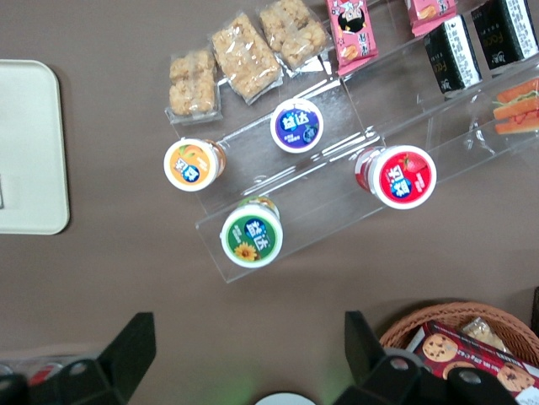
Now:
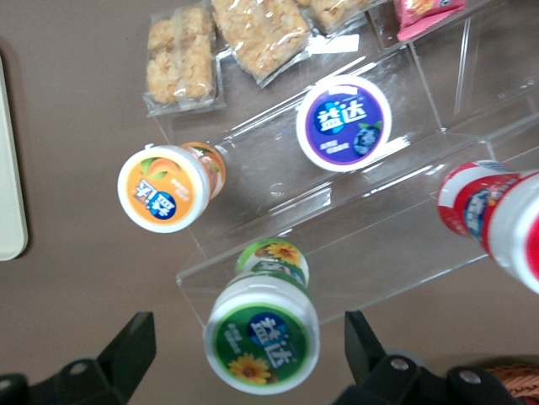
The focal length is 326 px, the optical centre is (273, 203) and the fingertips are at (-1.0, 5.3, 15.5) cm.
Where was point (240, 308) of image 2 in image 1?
[240, 217]
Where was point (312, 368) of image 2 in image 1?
[278, 250]
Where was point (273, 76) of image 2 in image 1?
[256, 97]
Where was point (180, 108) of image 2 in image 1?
[193, 118]
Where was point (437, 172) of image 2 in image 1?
[354, 154]
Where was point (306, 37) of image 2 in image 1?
[279, 72]
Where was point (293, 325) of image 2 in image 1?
[268, 225]
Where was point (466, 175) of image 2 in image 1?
[367, 154]
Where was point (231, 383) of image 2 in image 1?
[235, 261]
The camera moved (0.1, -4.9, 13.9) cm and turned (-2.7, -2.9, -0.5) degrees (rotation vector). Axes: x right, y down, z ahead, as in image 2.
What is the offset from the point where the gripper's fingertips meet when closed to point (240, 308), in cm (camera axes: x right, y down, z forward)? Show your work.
Match in image 1: (240, 217)
Lens distortion: small
Without the rotation = (240, 217) rotated by (2.7, 2.9, 0.5) degrees = (257, 201)
Shift in y = 201 - 308 = -107 px
Pixels from centre = 201 - 203 = -2 px
Depth = (focal length * move down - pixels from centre * move ahead) / shift = (326 * (-4.9) - (-2) * 13.9) / (-107) = (-1597.4 - (-27.8)) / (-107) = -1569.6 / (-107) = 14.7 cm
Right of the camera = (x - centre x) * depth / focal length = (240 - 273) * 14.7 / 326 = -1.5 cm
Down from the camera = (y - centre y) * depth / focal length = (308 - 203) * 14.7 / 326 = 4.7 cm
From the fingertips = (right, down, depth) - fingertips = (-1.5, 4.7, 14.7) - (-1.0, 5.3, 15.5) = (-0.5, -0.6, -0.8) cm
If I closed now, would that point be between the fingertips? yes
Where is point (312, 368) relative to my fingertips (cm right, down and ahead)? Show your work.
Match in image 1: (278, 250)
Lens distortion: small
Without the rotation = (278, 250) rotated by (2.7, 2.9, 0.5) degrees = (294, 235)
Shift in y = 235 - 368 = -133 px
Pixels from centre = 235 - 203 = 32 px
Depth = (focal length * move down - pixels from centre * move ahead) / shift = (326 * (-4.9) - 32 * 13.9) / (-133) = (-1597.4 - 444.8) / (-133) = -2042.2 / (-133) = 15.4 cm
Right of the camera = (x - centre x) * depth / focal length = (312 - 273) * 15.4 / 326 = 1.8 cm
Down from the camera = (y - centre y) * depth / focal length = (368 - 203) * 15.4 / 326 = 7.8 cm
From the fingertips = (right, down, depth) - fingertips = (1.8, 7.8, 15.4) - (-1.0, 5.3, 15.5) = (2.8, 2.5, -0.1) cm
If I closed now, would that point be between the fingertips? no
